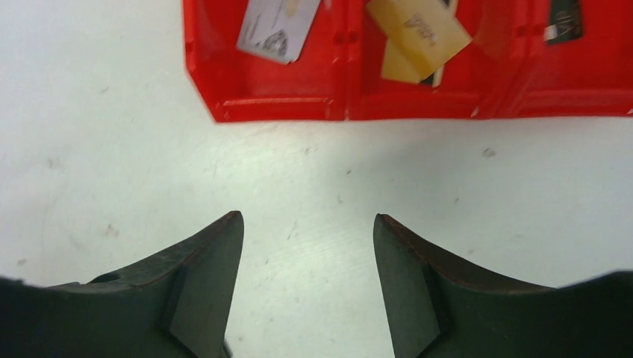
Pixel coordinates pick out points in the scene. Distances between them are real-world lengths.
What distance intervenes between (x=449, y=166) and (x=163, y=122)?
0.290m

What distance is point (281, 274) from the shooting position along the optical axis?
0.343 m

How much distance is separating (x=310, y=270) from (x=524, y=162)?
0.758 feet

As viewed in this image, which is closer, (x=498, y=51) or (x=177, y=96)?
(x=498, y=51)

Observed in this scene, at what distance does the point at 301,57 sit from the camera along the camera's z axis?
0.303m

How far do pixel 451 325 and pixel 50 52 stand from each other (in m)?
0.439

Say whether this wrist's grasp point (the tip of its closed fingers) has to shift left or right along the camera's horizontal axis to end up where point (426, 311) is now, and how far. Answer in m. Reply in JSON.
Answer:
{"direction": "right", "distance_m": 0.031}

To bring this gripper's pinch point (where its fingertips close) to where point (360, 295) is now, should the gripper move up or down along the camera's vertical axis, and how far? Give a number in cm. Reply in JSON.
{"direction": "down", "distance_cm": 10.4}

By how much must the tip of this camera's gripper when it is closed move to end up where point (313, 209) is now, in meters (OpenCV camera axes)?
(0.003, 0.013, 0.180)

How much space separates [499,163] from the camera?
302mm

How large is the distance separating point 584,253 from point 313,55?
31.7 centimetres

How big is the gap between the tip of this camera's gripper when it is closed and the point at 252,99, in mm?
158

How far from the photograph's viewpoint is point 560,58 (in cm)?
27.7

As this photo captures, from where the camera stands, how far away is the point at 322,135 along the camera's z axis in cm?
31.8

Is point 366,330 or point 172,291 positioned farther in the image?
point 366,330

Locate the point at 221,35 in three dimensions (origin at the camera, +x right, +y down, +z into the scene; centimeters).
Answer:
(-8.0, -12.3, 27.7)

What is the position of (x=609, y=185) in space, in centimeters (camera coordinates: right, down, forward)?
(27.1, 0.6, 29.3)

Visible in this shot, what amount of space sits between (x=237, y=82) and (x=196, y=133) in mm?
70

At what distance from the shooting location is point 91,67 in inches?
13.14

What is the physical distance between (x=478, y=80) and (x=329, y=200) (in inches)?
6.68

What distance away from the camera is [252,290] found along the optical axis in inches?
13.75

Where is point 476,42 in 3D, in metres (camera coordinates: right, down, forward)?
(0.138, -0.115, 0.272)

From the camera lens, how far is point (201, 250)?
95 millimetres

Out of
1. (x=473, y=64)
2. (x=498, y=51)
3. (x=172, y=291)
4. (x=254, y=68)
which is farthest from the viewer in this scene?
(x=254, y=68)

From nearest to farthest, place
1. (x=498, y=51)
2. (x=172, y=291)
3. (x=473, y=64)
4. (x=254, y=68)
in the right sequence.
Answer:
(x=172, y=291)
(x=498, y=51)
(x=473, y=64)
(x=254, y=68)

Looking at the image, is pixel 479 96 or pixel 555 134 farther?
pixel 555 134

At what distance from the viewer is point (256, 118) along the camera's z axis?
29.0cm
